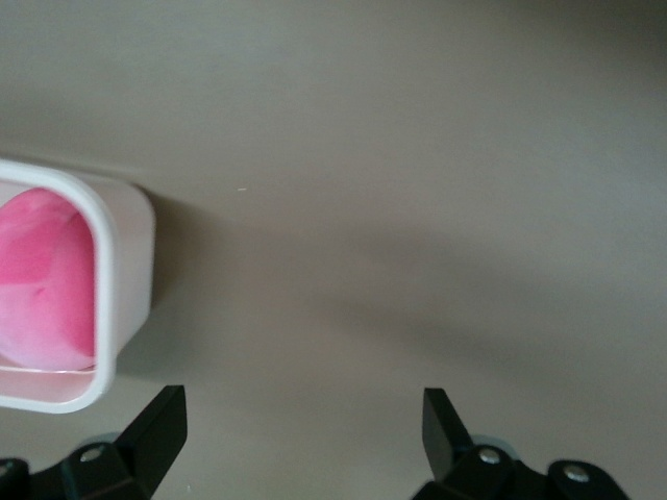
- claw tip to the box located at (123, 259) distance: 29.6 cm.
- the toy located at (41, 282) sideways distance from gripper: Left: 26.9 cm.
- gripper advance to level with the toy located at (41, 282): 22.3 cm.
